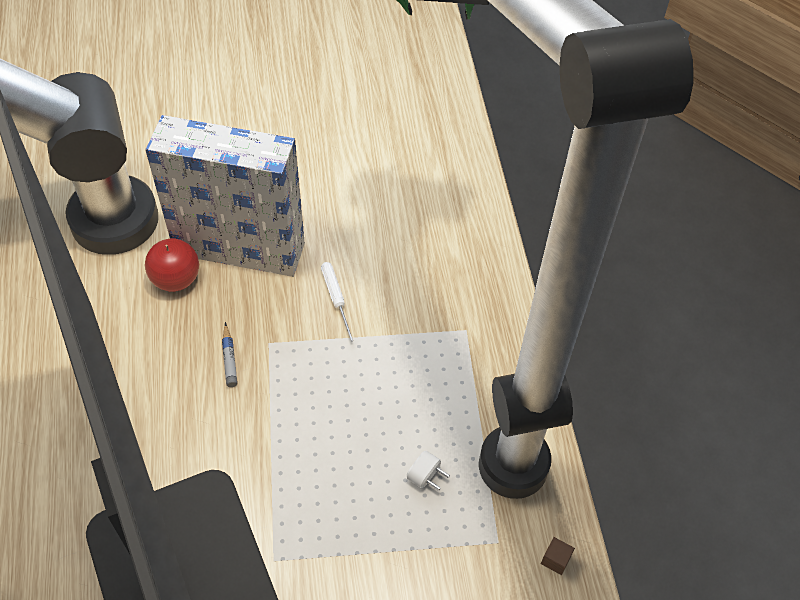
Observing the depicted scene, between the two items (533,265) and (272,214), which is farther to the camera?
(533,265)

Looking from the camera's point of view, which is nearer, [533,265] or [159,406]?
[159,406]

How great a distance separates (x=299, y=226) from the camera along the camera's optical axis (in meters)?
1.289

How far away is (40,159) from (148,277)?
29.4 centimetres

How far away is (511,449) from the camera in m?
1.084

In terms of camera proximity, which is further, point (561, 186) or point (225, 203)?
point (225, 203)

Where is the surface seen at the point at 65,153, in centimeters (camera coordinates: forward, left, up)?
(116.5, 39.0, 17.1)

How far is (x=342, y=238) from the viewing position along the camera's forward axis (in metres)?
1.350

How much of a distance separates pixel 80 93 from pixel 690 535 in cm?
141.9

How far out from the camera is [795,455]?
2065 mm

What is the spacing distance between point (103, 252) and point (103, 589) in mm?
453

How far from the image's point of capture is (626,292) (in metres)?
2.282

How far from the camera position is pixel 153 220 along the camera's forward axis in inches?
52.50

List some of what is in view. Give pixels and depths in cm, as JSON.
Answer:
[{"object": "block", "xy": [557, 556], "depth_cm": 108.5}, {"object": "screwdriver", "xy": [334, 291], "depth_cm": 128.4}]

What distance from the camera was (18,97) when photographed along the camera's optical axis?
110.7 centimetres

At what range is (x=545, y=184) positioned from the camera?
2.455 metres

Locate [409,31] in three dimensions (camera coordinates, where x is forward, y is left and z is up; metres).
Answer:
(1.581, -0.015, 0.425)

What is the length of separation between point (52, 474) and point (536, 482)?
0.555 metres
